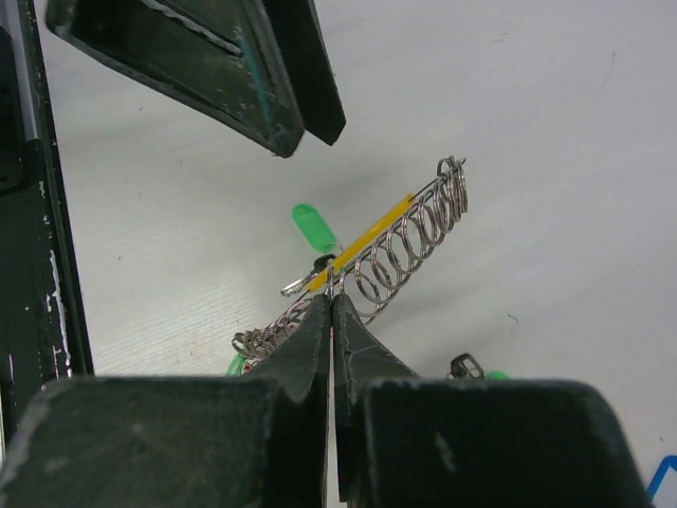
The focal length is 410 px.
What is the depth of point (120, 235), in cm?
33.6
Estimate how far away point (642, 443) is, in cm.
28.5
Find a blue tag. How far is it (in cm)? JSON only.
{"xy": [657, 487], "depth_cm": 27.3}
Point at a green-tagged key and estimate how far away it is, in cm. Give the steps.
Position in the image: (307, 217)
Endpoints: (298, 204), (329, 251)
Apparent size = √((329 − 298)² + (251 − 204)²) = 56 px
Actual size ≈ 4.8 cm
Depth = focal length × actual size / apparent size = 410 × 4.8 / 56 = 35.1 cm
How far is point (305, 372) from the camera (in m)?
0.080
